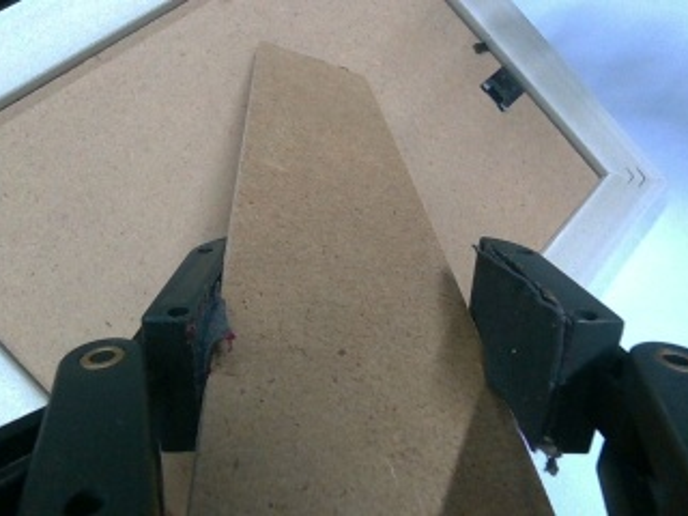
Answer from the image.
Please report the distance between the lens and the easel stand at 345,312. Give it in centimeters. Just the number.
8.7
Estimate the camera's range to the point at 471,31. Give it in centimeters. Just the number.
23.5
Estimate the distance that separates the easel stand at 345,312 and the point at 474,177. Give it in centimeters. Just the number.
12.5
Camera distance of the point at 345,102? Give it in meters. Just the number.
0.174
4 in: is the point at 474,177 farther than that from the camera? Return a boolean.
true
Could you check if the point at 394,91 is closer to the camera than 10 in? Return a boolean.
true
